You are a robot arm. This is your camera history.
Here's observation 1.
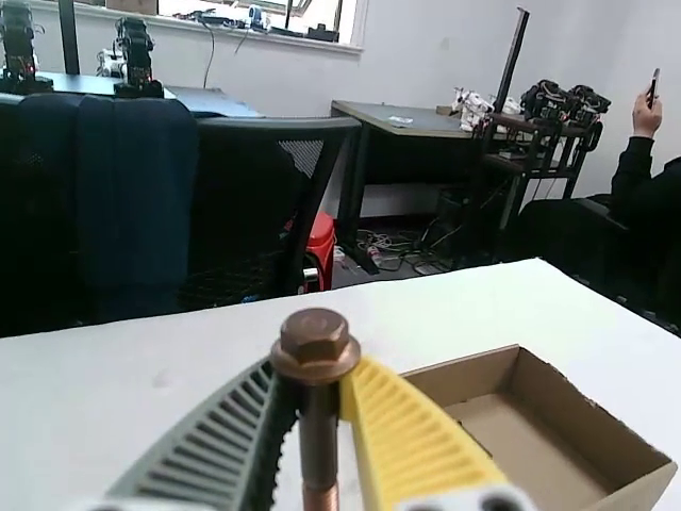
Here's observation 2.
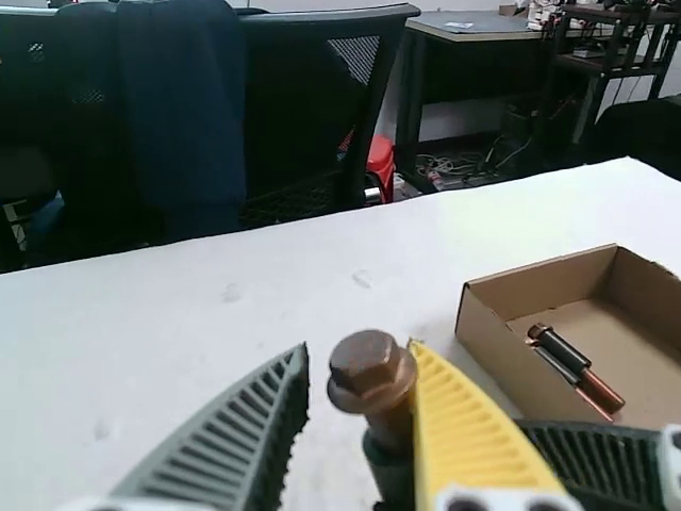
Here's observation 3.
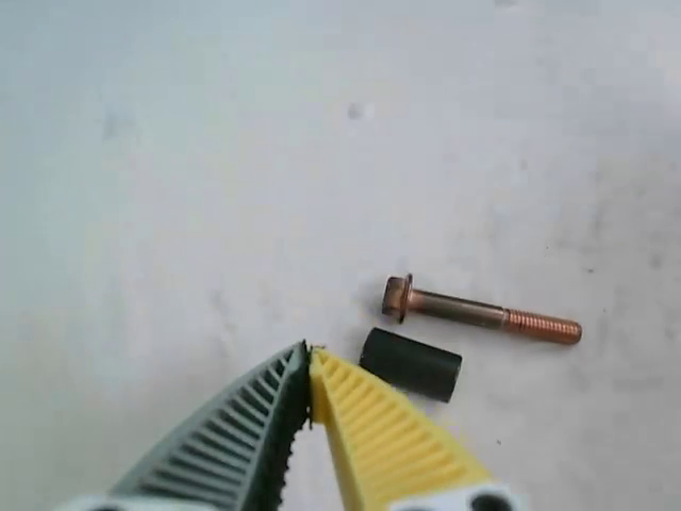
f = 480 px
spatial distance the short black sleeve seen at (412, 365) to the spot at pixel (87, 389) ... 13 cm
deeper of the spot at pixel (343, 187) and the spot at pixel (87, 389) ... the spot at pixel (343, 187)
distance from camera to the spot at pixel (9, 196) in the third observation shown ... 27 cm
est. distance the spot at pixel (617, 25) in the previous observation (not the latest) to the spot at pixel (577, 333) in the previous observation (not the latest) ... 164 cm
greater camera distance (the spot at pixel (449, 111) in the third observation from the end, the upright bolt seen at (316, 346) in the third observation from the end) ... the spot at pixel (449, 111) in the third observation from the end
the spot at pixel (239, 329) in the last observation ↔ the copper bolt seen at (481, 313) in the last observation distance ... 10 cm
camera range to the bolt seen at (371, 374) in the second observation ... 10 cm
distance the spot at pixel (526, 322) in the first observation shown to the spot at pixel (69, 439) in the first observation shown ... 54 cm
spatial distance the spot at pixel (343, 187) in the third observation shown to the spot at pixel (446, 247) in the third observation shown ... 6 cm
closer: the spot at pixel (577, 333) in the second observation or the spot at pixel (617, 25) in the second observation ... the spot at pixel (577, 333) in the second observation
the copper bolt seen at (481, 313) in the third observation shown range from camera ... 18 cm
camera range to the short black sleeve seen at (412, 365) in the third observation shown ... 17 cm
